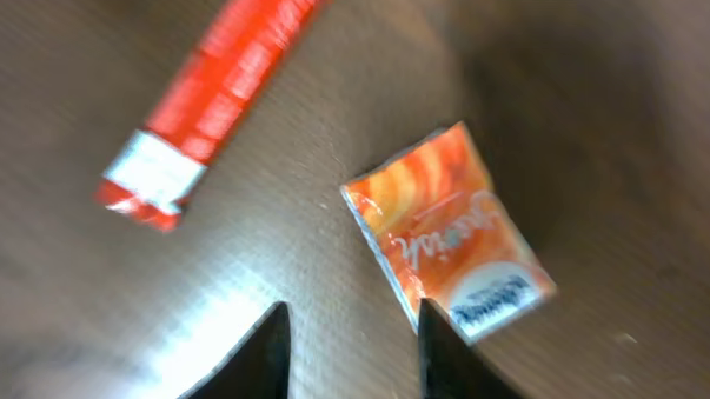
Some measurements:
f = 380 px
Would a block dropped immediately to the image-right of the thin orange-red foil sachet near (x=151, y=178) crowd the space between the thin orange-red foil sachet near (x=151, y=178) and the packet near (x=453, y=254)? -> yes
If the picture were reflected across its vertical centre line, is the packet near (x=453, y=254) then to the right or left of the thin orange-red foil sachet near (x=151, y=178)? -> left
